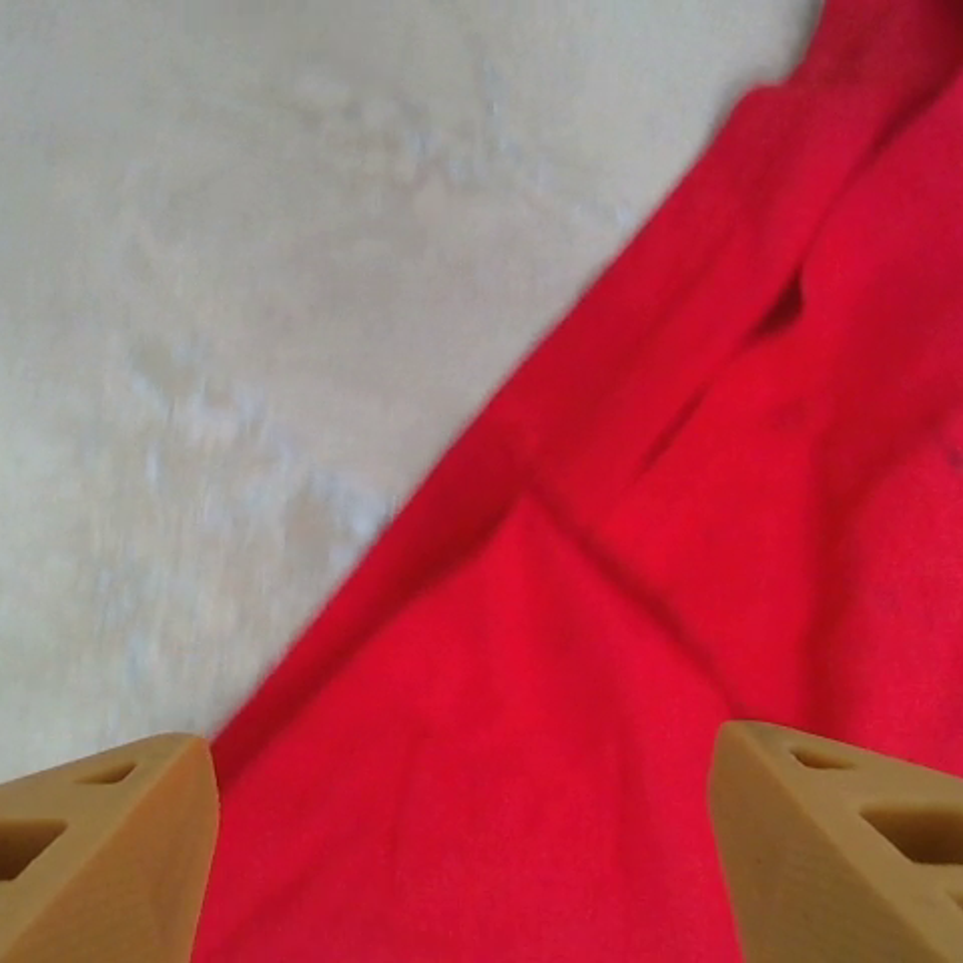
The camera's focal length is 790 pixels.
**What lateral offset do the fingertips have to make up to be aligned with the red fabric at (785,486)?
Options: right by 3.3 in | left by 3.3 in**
right by 3.3 in

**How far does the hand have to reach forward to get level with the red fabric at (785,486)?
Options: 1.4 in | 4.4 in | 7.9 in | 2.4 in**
4.4 in

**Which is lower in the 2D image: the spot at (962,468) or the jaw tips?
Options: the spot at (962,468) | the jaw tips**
the jaw tips

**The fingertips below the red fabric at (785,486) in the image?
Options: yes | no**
yes

